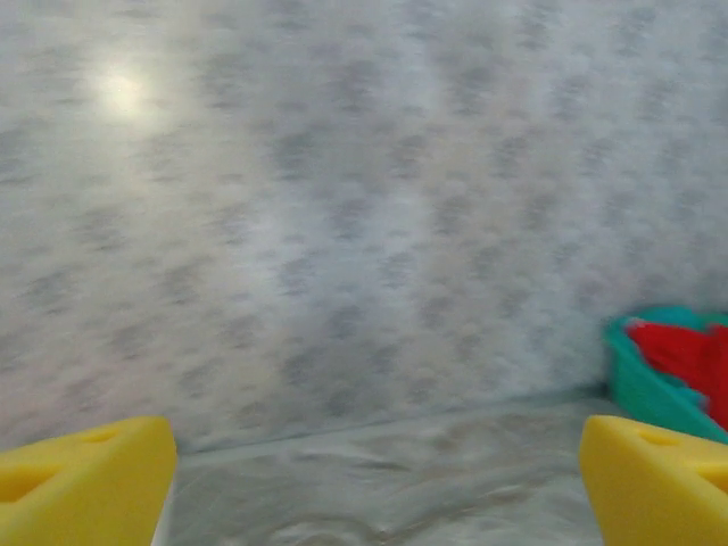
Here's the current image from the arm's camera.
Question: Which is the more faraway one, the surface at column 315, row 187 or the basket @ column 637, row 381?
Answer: The basket @ column 637, row 381.

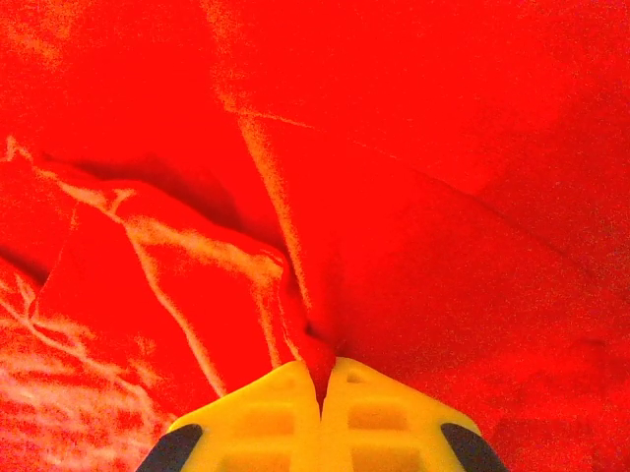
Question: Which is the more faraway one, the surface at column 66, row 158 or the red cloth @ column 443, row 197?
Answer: The surface at column 66, row 158.

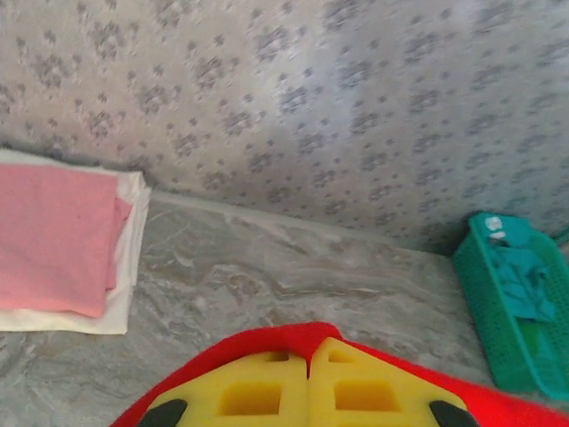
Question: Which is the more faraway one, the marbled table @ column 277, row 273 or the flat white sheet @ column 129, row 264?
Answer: The marbled table.

